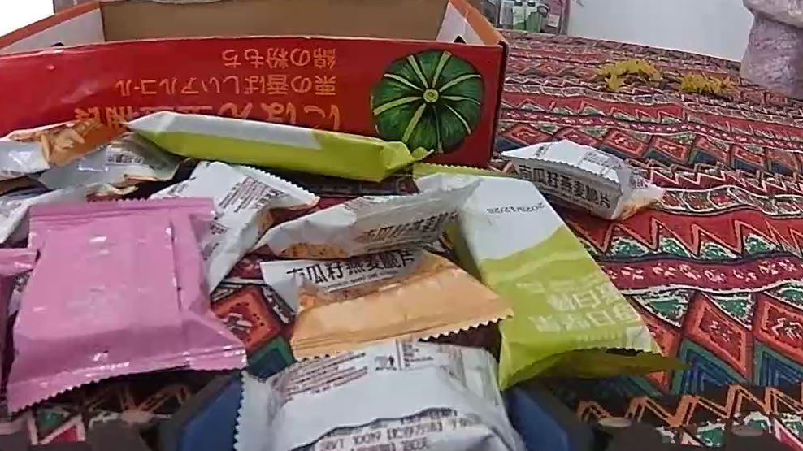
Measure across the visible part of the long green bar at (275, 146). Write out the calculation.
Actual span ≈ 13.5 cm
Edges: (127, 126), (415, 165)
Apparent span = √((415 − 127)² + (165 − 126)²) = 291 px
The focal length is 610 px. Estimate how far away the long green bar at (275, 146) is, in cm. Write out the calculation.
Depth = focal length × actual span / apparent span = 610 × 13.5 / 291 = 28.3 cm
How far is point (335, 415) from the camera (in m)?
0.119
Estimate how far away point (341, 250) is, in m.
0.186
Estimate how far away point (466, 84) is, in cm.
30.0
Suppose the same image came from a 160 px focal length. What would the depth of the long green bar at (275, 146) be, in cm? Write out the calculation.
Depth = focal length × actual span / apparent span = 160 × 13.5 / 291 = 7.4 cm
